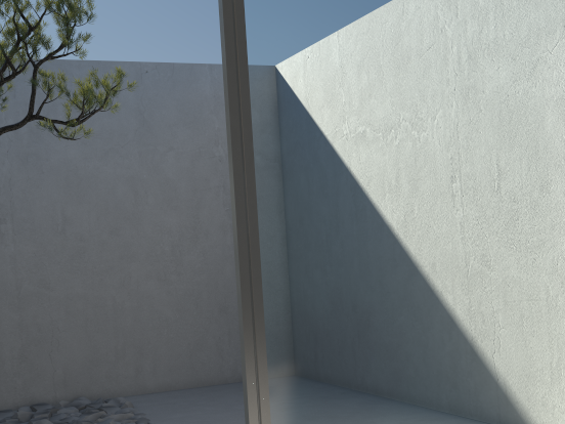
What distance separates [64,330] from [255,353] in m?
5.91

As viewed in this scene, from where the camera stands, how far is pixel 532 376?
1.88 metres

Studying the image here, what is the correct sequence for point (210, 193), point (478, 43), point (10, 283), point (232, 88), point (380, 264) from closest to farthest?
point (232, 88)
point (380, 264)
point (478, 43)
point (10, 283)
point (210, 193)

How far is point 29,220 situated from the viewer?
284 inches

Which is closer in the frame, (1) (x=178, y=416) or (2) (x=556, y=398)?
(2) (x=556, y=398)

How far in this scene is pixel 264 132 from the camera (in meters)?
1.68

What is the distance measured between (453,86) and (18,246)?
5868mm

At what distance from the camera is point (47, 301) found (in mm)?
7227

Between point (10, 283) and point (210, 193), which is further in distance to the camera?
point (210, 193)

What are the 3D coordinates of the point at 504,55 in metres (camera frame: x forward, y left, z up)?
(1.90, -0.47, 0.33)

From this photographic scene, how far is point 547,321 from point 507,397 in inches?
7.4

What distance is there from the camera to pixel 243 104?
1658 millimetres

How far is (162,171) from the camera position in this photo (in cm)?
765

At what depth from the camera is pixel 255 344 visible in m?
1.64

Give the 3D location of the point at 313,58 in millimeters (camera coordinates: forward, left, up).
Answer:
(1733, -60, 290)

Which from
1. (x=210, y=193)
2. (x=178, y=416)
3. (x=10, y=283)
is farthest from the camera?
(x=210, y=193)

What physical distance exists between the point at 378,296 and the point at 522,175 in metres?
0.43

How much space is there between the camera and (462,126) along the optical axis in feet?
6.07

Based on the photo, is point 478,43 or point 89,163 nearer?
point 478,43

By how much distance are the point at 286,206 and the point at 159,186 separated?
6.04 metres

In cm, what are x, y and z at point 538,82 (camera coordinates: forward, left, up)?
(194, -55, 28)

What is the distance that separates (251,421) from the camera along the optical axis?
5.33 feet

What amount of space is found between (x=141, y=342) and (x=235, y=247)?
6.03 metres
